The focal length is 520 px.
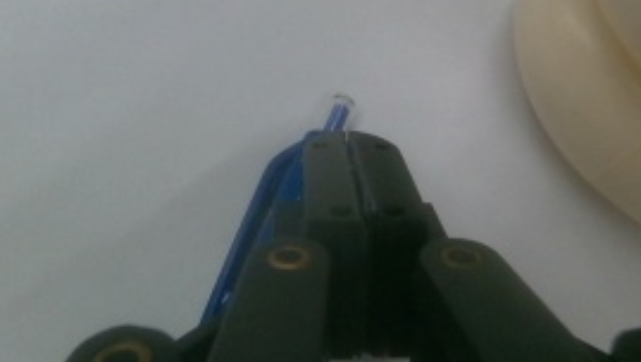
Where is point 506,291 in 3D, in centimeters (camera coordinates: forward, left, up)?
(6.5, -2.3, -1.3)

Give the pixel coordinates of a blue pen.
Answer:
[268, 203]

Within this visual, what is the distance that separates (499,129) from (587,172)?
0.022 metres

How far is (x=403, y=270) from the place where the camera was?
7.8 centimetres

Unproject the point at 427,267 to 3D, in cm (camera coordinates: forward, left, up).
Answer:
(7.0, -1.4, -1.1)

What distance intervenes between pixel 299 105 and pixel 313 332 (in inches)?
2.99

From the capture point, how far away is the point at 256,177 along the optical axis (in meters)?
0.119

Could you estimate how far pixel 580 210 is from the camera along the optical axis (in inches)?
4.72

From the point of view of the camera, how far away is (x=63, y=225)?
0.368 feet

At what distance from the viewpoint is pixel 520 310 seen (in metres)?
0.063

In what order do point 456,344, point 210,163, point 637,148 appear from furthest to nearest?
point 210,163 → point 637,148 → point 456,344

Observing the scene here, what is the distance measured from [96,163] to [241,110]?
36mm

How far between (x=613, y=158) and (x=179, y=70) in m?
0.098

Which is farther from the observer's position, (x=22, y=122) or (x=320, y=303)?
(x=22, y=122)

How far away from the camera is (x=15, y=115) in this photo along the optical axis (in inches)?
4.74

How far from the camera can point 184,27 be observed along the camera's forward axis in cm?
13.1

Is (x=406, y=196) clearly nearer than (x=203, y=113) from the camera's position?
Yes

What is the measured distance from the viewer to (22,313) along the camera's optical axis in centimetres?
10.6
